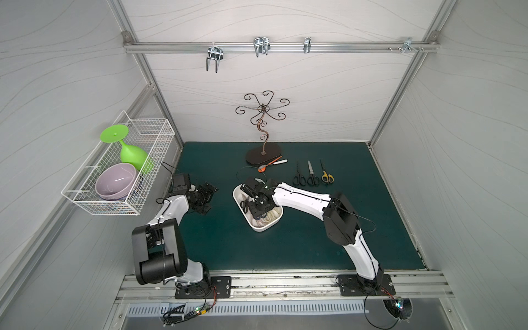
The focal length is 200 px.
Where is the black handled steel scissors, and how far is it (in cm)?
(313, 180), 105.8 cm
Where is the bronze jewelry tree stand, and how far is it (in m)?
(265, 153), 1.169 m
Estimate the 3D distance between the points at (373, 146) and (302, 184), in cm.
56.4
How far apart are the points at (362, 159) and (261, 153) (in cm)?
59.0
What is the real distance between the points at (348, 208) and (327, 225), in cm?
8.6
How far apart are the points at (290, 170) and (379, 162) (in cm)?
55.8
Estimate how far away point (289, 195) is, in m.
0.619
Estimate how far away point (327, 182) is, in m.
1.051
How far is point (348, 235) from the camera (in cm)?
53.5
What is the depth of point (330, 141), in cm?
127.4
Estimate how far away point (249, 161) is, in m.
1.137
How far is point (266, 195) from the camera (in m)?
0.656
